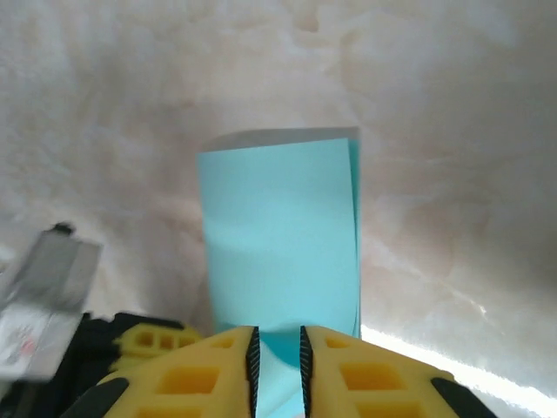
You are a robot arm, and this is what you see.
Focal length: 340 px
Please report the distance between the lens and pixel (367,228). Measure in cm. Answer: It's about 13.5 centimeters away.
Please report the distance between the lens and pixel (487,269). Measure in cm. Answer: It's about 11.0 centimeters away.
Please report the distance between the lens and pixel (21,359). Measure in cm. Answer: It's about 12.9 centimeters away.
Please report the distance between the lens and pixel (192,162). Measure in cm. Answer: It's about 20.0 centimeters away.
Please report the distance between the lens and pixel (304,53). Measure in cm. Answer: It's about 14.4 centimeters away.
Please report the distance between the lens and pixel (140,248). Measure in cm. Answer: It's about 25.2 centimeters away.
